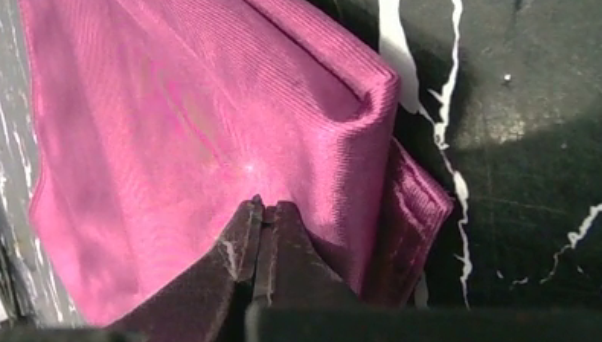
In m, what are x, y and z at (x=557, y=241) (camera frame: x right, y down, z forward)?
(0.037, 0.010, 0.095)

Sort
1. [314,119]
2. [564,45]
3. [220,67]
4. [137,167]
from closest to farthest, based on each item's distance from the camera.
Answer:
[564,45] → [314,119] → [220,67] → [137,167]

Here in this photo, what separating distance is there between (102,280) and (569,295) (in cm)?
26.4

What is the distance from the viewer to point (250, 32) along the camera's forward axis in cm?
12.8

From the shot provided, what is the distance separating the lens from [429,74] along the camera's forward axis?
106 mm

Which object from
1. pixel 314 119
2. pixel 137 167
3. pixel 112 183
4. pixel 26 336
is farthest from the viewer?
pixel 112 183

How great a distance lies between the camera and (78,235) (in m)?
0.334

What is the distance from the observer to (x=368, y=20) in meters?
0.115

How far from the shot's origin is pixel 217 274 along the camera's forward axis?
0.325ft

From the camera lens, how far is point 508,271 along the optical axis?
0.104 m

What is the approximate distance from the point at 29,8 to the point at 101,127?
0.287 ft

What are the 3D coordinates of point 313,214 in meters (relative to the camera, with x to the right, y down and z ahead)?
(0.002, 0.008, 0.125)

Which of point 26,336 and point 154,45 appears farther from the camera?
point 154,45

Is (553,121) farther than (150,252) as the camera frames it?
No

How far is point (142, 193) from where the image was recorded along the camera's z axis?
0.230 meters

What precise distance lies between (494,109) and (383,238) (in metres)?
0.037

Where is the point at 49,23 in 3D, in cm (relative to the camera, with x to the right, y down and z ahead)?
(-10.7, -6.3, 27.7)

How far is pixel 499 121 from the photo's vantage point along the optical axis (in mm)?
97

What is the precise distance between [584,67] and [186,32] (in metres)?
0.090

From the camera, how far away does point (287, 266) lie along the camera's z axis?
10.2 cm

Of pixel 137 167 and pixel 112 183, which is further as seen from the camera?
pixel 112 183

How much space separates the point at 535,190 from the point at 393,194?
0.094 feet

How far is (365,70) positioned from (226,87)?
0.041 meters
